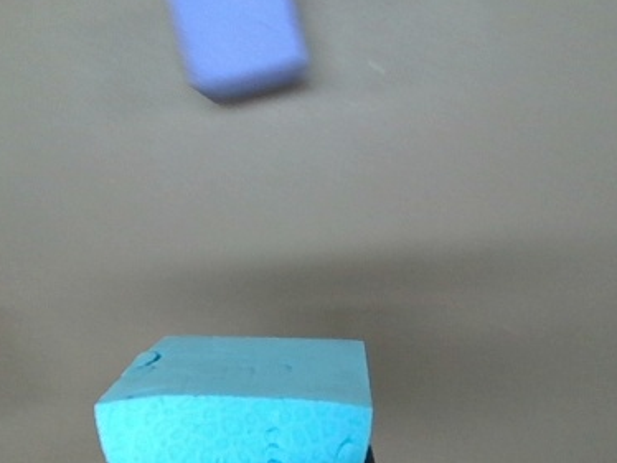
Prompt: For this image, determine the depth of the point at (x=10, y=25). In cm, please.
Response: 37.2

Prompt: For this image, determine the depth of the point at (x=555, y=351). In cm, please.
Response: 40.0

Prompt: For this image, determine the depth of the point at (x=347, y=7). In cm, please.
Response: 37.2

